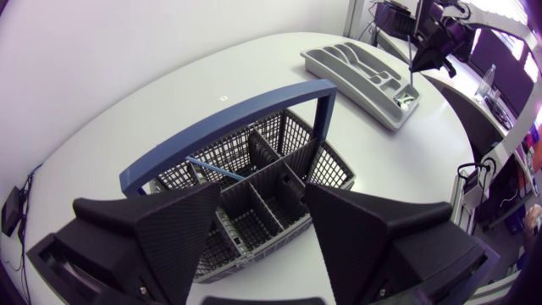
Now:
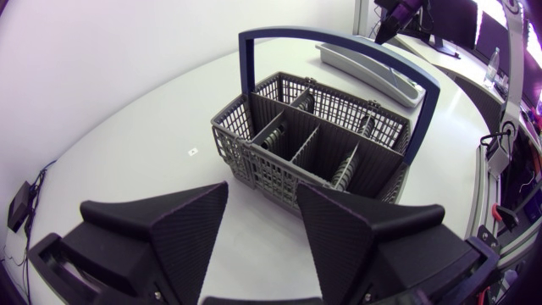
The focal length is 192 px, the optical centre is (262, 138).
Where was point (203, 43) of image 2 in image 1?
[185, 44]
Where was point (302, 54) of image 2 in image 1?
[287, 60]
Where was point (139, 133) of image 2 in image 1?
[119, 145]
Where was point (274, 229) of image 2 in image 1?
hidden
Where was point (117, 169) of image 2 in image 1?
[100, 183]
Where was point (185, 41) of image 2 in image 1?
[166, 42]
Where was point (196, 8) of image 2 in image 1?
[178, 7]
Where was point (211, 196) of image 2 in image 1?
on the gripper
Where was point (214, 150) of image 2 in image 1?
hidden
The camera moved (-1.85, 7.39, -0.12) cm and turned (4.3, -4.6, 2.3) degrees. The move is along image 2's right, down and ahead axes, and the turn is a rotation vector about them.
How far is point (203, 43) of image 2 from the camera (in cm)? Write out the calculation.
Match in image 1: (185, 44)
Lens distortion: too large to triangulate
Estimated depth ~ 61.6 cm
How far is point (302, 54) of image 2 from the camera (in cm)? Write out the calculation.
Match in image 1: (287, 60)
Lens distortion: too large to triangulate
Estimated depth ~ 63.1 cm
